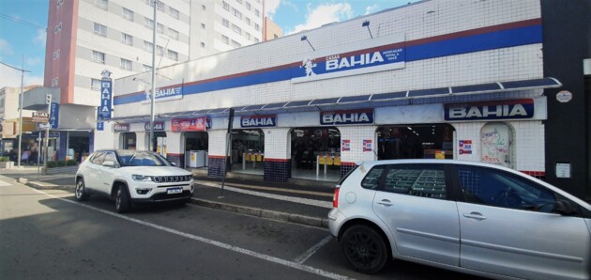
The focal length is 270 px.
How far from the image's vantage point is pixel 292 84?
37.4 feet

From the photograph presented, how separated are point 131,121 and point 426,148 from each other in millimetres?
16935

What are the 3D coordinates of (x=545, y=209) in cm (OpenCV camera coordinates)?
(280, 77, 302)

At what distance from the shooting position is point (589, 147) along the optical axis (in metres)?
6.88

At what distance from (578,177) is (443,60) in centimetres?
450

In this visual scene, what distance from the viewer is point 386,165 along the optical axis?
404 centimetres

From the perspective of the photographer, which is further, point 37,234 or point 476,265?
point 37,234

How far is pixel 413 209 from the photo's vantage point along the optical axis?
3525 mm

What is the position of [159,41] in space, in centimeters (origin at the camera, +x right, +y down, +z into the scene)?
(-1657, -1190, 3269)

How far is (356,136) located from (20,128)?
1162 inches

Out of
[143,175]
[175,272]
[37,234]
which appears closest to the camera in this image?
[175,272]

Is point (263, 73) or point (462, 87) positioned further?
point (263, 73)

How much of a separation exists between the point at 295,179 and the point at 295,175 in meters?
0.87

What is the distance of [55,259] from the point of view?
4070mm

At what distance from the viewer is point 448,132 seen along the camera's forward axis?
884cm

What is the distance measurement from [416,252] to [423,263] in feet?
0.51

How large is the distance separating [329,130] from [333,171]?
2034 mm

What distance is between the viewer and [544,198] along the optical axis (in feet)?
10.4

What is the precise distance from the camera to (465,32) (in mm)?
8086

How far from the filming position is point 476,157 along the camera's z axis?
7.86 metres

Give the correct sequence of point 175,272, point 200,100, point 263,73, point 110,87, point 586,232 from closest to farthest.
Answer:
1. point 586,232
2. point 175,272
3. point 263,73
4. point 200,100
5. point 110,87

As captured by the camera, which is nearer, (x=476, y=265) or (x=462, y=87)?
(x=476, y=265)

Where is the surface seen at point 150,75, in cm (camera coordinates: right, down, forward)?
(-929, -412, 1727)
